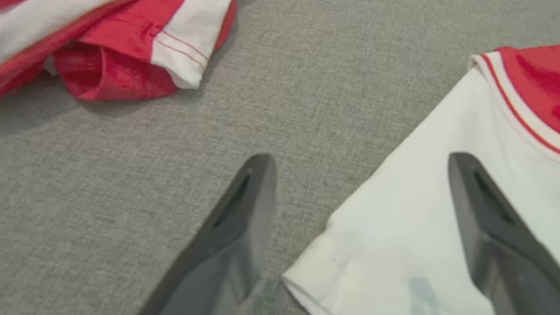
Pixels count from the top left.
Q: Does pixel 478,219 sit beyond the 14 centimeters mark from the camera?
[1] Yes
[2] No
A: [2] No
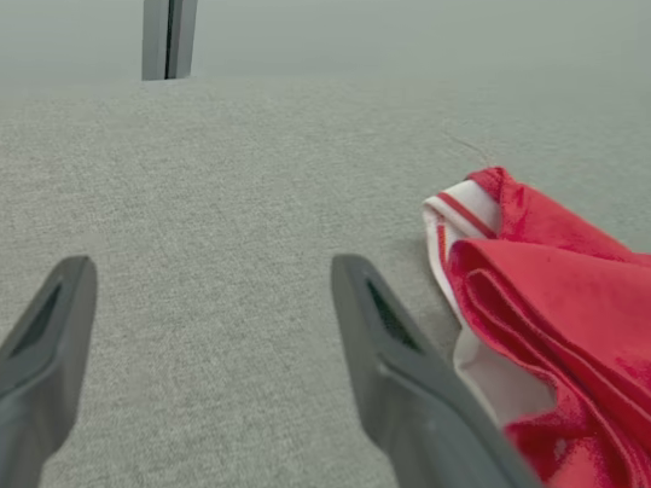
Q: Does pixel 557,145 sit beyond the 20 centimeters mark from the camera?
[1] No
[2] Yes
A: [2] Yes
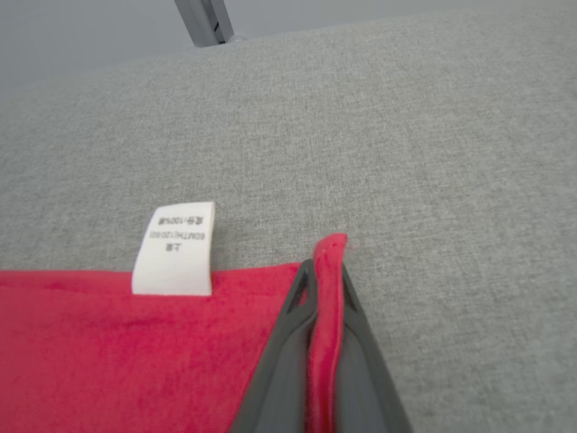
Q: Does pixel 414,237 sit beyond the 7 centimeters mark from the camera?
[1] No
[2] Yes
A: [2] Yes
